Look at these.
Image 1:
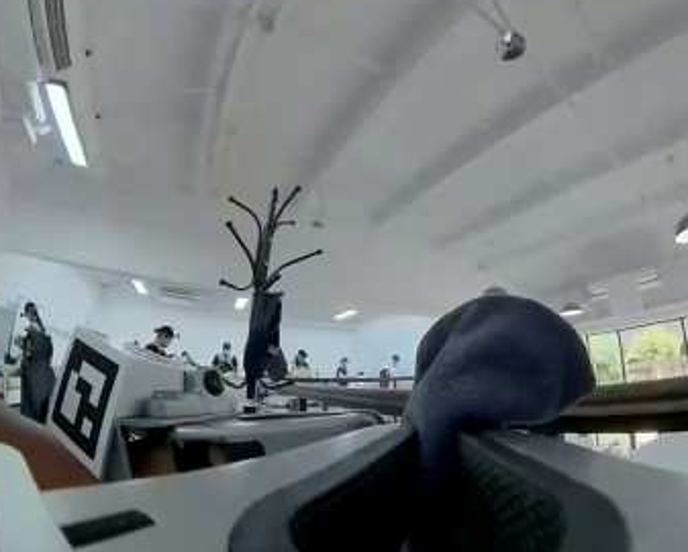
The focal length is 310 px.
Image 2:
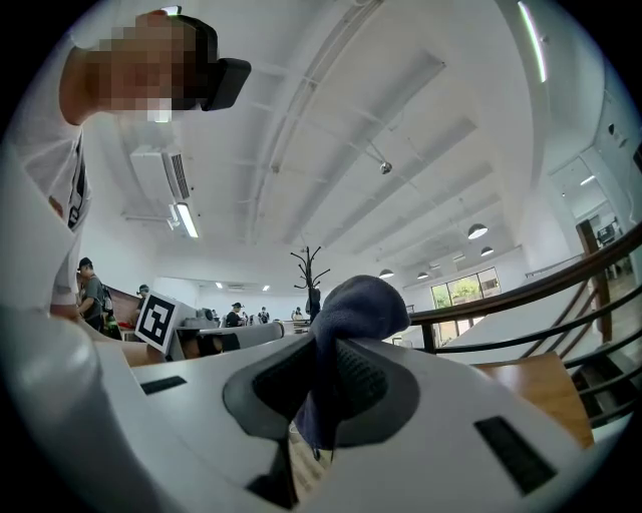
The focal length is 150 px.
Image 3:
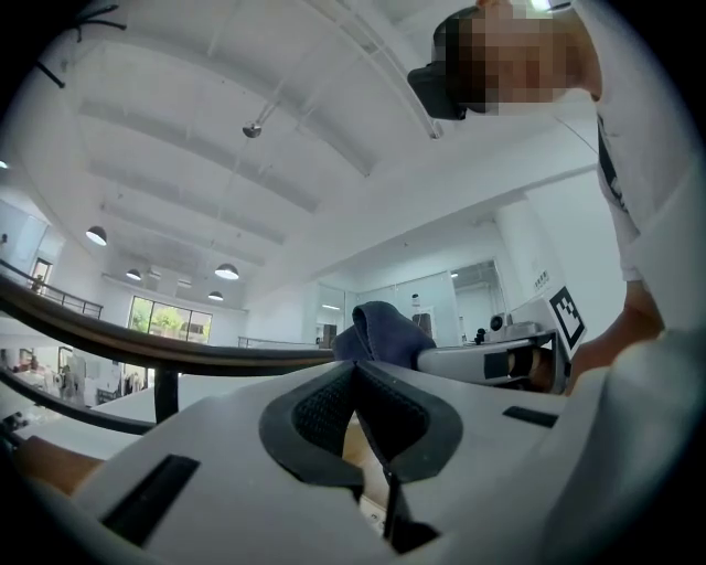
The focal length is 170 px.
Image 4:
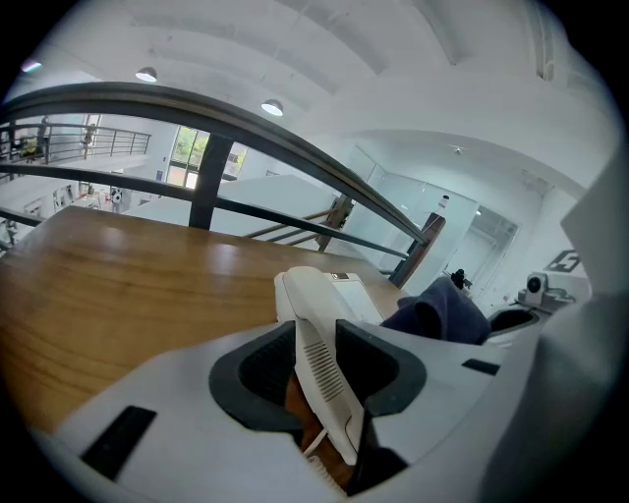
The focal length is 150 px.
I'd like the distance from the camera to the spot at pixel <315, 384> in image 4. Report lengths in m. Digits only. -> 0.1
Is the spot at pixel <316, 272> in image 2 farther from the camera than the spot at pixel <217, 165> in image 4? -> Yes
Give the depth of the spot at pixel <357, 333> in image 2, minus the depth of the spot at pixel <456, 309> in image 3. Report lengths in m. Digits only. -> -3.8
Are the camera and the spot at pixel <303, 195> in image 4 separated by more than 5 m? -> No
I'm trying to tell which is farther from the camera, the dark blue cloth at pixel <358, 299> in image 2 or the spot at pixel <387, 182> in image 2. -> spot at pixel <387, 182> in image 2
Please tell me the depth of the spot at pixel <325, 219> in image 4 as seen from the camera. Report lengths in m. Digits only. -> 2.8
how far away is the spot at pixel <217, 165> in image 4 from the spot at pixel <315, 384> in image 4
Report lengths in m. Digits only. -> 0.5
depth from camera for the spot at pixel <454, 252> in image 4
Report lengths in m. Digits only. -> 3.1
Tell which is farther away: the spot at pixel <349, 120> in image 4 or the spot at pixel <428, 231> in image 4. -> spot at pixel <349, 120> in image 4
